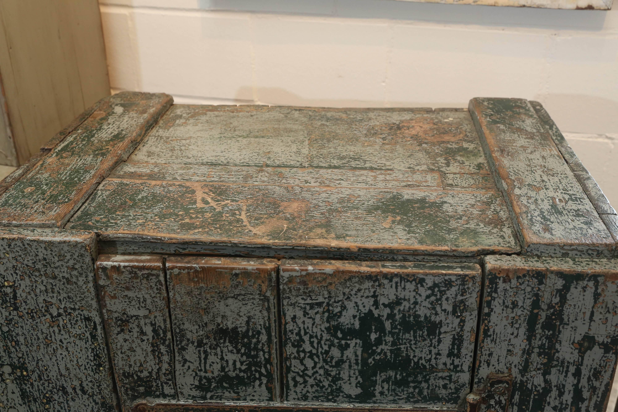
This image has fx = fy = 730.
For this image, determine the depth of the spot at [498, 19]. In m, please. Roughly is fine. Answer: roughly 1.57 meters
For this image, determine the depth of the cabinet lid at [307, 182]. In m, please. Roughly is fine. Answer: roughly 1.07 meters
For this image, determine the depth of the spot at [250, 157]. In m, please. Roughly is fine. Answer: roughly 1.16 meters
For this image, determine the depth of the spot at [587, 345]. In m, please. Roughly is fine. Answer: roughly 0.95 meters
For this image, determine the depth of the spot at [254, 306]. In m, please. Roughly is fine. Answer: roughly 0.96 meters
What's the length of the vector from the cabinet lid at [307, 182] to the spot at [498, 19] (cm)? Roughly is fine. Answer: roughly 74 centimeters
